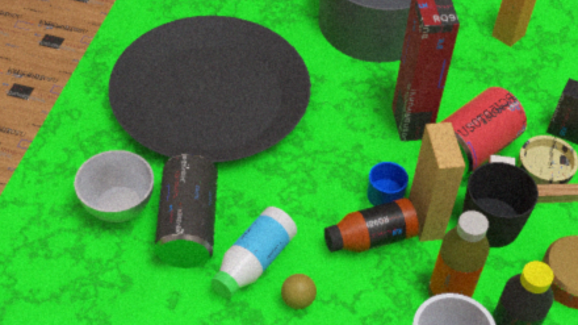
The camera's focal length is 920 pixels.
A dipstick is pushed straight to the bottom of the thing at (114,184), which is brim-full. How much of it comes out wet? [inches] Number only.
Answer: 1.8
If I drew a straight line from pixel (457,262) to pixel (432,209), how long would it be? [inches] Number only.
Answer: 3.9
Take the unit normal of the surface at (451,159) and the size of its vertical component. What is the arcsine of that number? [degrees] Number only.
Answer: 88
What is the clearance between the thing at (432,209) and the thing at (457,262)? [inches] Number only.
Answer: 1.9
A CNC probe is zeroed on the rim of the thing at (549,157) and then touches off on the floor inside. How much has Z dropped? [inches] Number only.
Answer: 0.6
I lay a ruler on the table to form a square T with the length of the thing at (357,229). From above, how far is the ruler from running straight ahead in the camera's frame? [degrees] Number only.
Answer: 19
